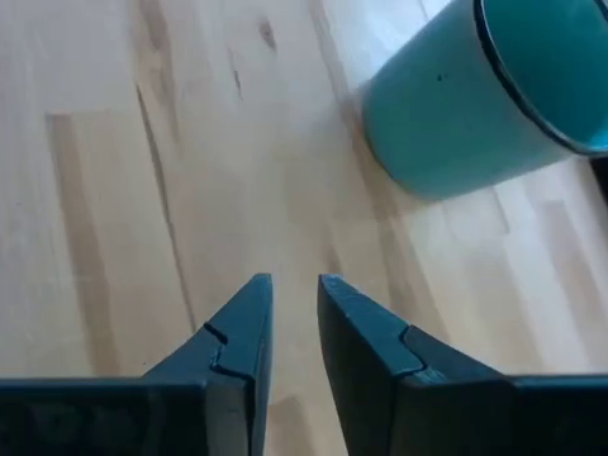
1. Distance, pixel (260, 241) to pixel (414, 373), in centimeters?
About 15.4 centimeters
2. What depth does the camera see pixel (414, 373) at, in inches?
About 2.5 inches
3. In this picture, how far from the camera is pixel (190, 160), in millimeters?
About 204 millimeters
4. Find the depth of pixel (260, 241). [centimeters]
About 21.1 centimeters
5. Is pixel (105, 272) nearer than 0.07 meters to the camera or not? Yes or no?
No
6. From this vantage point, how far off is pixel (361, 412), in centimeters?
About 7.9 centimeters
